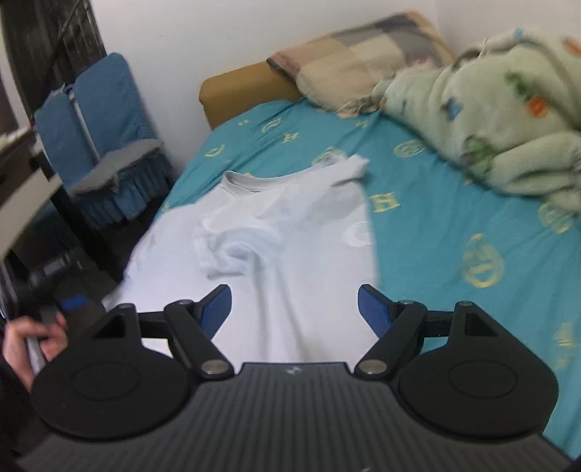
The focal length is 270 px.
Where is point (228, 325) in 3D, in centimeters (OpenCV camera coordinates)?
(-7.8, 11.8, 29.6)

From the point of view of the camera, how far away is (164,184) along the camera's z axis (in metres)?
1.289

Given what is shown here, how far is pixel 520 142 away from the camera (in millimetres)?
303

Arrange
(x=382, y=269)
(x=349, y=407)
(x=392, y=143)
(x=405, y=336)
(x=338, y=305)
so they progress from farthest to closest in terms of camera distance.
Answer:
1. (x=392, y=143)
2. (x=382, y=269)
3. (x=338, y=305)
4. (x=405, y=336)
5. (x=349, y=407)

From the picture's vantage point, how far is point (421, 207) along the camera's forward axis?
40.0cm

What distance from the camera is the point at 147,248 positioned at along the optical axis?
0.444m

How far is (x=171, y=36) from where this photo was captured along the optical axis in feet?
2.885

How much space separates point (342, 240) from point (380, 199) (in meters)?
0.120

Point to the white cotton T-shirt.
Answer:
(291, 232)

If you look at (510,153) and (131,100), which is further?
(131,100)

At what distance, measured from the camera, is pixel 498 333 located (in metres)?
0.061

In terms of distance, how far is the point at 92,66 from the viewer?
867mm

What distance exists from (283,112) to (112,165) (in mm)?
744

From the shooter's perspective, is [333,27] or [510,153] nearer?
[510,153]

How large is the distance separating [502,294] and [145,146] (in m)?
1.286

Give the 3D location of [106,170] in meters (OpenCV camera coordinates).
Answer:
(-0.777, -0.223, 0.902)

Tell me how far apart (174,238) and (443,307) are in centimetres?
41.8

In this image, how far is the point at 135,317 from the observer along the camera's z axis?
0.245ft
